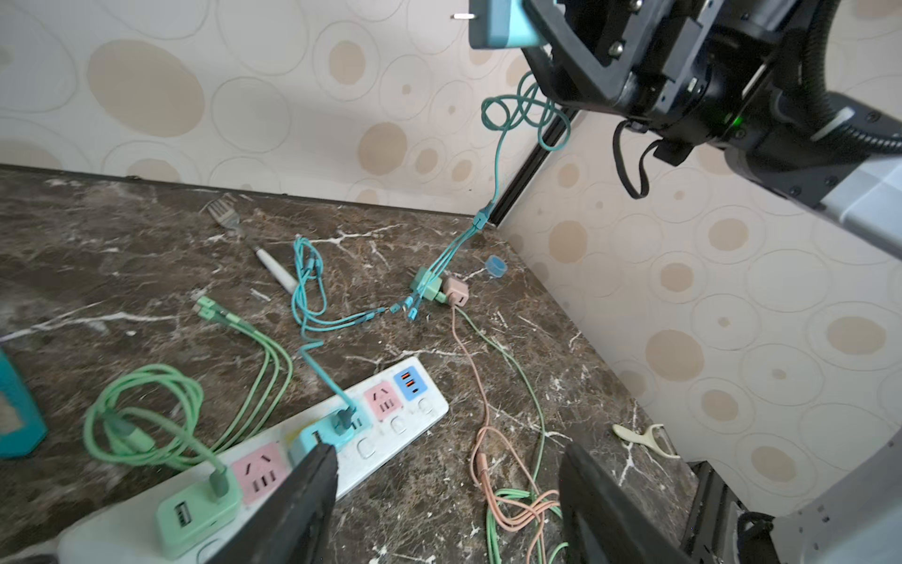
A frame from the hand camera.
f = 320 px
> Suppose a tracker confused the two and placed the free pink socket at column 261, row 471 at the white power strip's location. In the image, is its error toward the right or left?
left
> To slide the white power strip until it touches the free pink socket, which way, right or left, must the white power strip be pushed as seen in the image?
right
